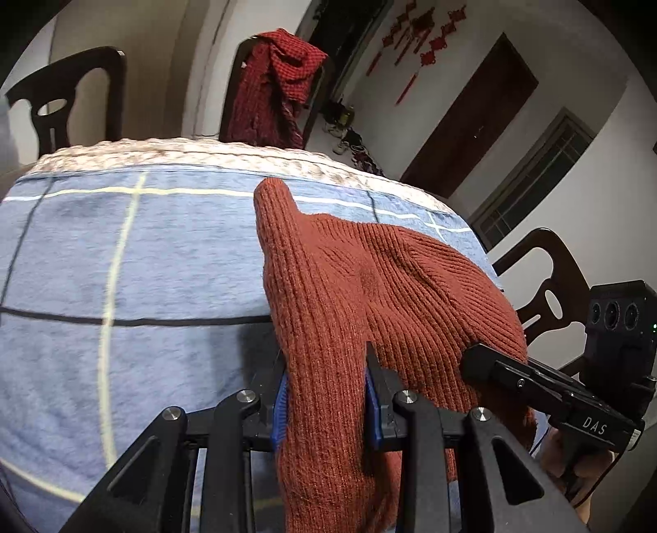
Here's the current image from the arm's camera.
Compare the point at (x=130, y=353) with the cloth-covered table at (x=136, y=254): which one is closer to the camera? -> point at (x=130, y=353)
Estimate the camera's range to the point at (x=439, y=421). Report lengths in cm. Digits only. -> 6.4
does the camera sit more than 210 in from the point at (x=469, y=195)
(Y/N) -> N
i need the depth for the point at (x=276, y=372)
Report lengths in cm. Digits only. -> 9.2
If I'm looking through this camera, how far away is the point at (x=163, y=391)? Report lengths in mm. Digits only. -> 150
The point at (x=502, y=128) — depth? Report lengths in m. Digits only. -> 1.826
